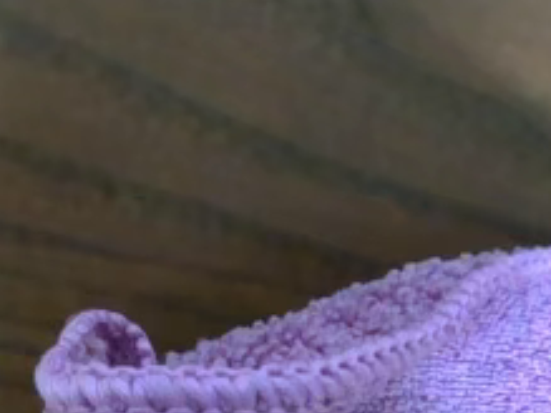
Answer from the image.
Tell me the distance from the camera to the surface at (439, 222). -> 15 cm.
How far does the surface at (215, 11) lie from the point of view of this shot? -> 14 cm.
What's the z-distance of the surface at (464, 346) from the camera? -> 15 cm.
Let me know the depth of the surface at (51, 278). -> 13 cm.
How far does the surface at (194, 202) lie from the point of view of this shot? -> 14 cm.
